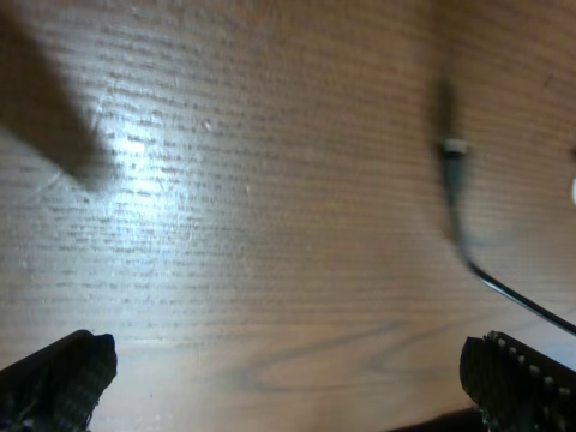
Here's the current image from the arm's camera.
how far is it the surface at (431, 395) to the surface at (277, 180)
Options: 54.7 centimetres | 18.2 centimetres | 31.5 centimetres
=> 31.5 centimetres
how far is it the surface at (229, 34) to the surface at (79, 60)
Options: 1.8 centimetres | 6.2 centimetres | 3.4 centimetres
=> 3.4 centimetres
how far is it the surface at (186, 298) to the surface at (169, 76)
Options: 4.1 centimetres | 8.9 centimetres
=> 8.9 centimetres
Distance from camera: which is greater, the surface at (79, 60) or the surface at (277, 180)?
Options: the surface at (79, 60) | the surface at (277, 180)
=> the surface at (277, 180)
How far does the camera sit from the surface at (229, 34)?
Options: 9.1 centimetres | 5.0 centimetres
=> 9.1 centimetres
The surface at (365, 270) is less than 8 centimetres from camera, true?
Options: Yes | No
=> No
